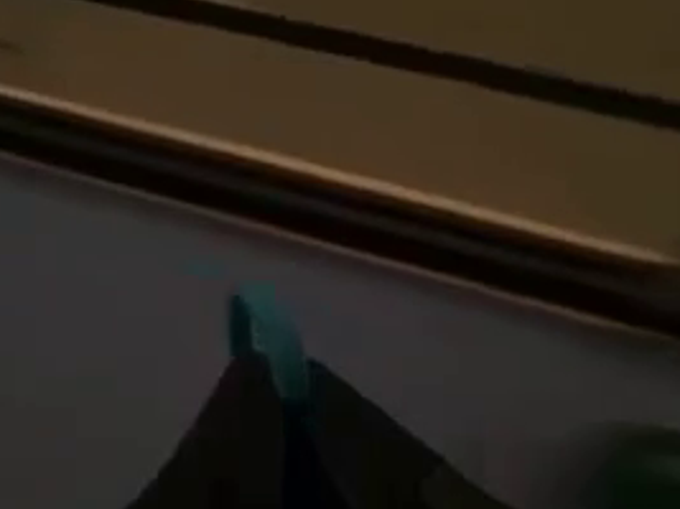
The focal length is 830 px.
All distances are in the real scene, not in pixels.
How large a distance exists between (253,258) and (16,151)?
0.132m

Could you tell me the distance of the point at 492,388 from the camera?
34.5 centimetres

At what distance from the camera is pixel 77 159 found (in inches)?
15.13

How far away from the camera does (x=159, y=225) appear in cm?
37.2

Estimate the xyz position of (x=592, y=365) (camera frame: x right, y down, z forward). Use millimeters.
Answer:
(100, 45, 357)

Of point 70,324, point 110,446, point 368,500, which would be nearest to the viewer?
point 368,500

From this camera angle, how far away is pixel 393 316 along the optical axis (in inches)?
14.13

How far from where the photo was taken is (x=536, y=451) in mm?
332

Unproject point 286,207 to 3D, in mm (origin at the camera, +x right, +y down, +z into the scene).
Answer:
(-25, -21, 378)

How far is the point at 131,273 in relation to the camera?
14.02 inches

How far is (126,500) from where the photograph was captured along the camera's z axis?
300mm

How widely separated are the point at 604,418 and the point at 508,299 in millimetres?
61

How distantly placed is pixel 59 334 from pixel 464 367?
0.549ft

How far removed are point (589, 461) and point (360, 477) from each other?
235 mm

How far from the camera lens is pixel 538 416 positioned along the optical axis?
0.341m

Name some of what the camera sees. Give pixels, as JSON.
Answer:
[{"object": "teal rubber band", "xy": [263, 324]}]

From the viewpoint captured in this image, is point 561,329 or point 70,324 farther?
point 561,329

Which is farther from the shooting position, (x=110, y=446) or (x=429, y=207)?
(x=429, y=207)
